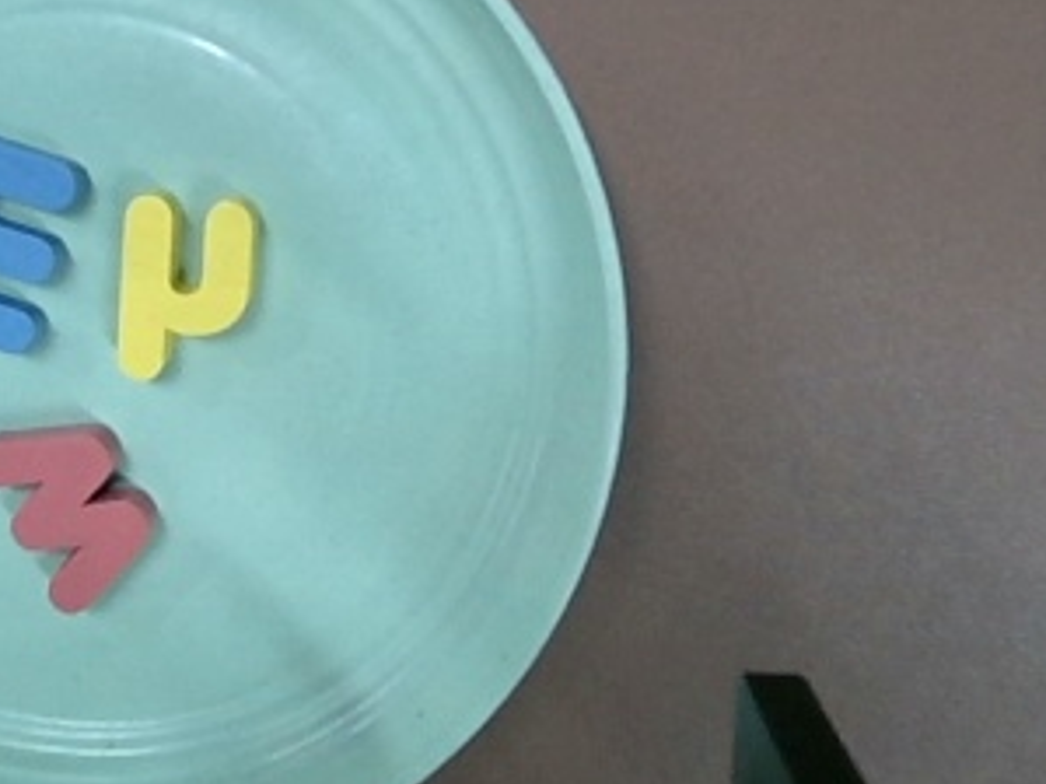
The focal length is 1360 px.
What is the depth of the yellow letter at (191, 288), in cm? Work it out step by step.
Actual size ≈ 2.4 cm
Edges: (120, 285), (253, 292)
Size in pixels = √((253 - 120)² + (292 - 285)²) = 133 px
Depth = focal length × actual size / size in pixels = 1360 × 2.4 / 133 = 24.5 cm
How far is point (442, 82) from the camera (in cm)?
24.2
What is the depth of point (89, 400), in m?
0.257
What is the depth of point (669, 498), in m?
0.263
